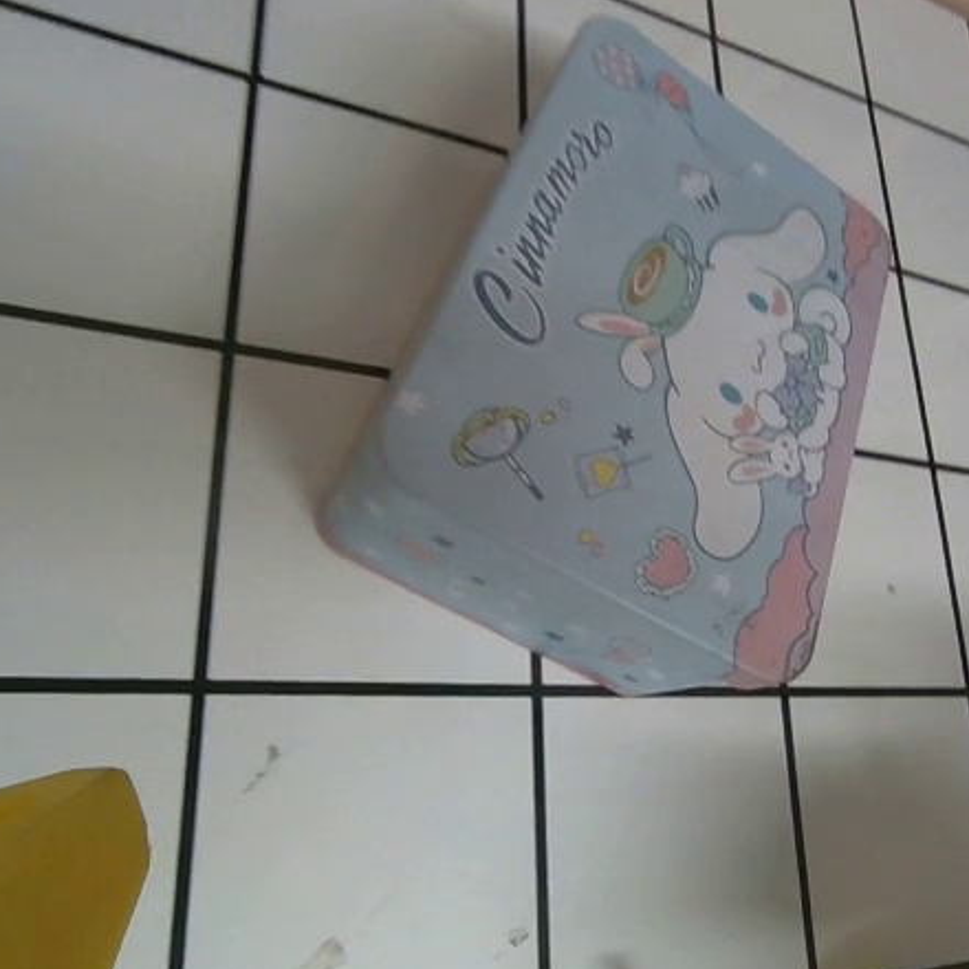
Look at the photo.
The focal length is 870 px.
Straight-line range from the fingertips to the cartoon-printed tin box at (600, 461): 0.131 m.
